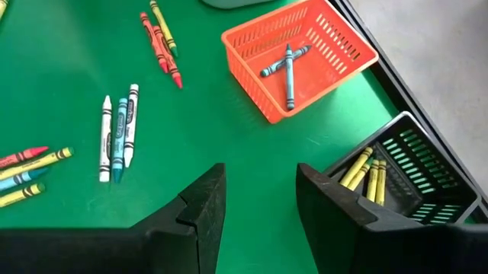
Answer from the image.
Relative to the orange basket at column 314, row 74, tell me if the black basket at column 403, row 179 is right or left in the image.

right

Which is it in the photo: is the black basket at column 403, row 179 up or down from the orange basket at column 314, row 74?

down

